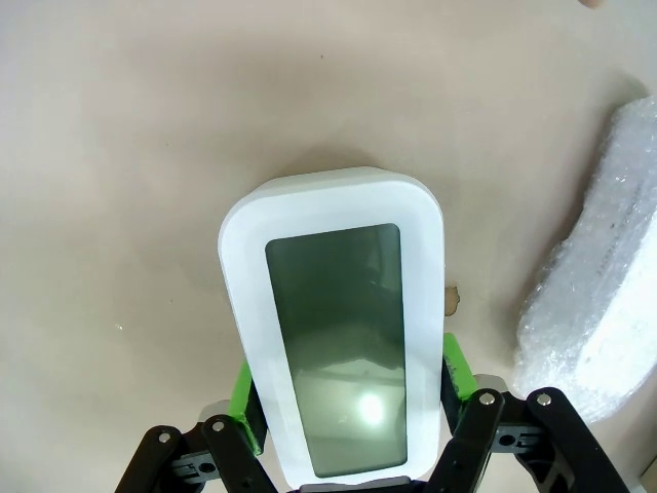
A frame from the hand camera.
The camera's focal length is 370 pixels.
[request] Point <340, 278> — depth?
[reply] 10.7cm
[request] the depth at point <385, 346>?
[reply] 11.5cm
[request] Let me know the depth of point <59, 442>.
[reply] 19.0cm
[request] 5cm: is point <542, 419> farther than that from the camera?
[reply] yes
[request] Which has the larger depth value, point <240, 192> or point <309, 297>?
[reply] point <240, 192>
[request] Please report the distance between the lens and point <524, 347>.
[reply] 15.2cm
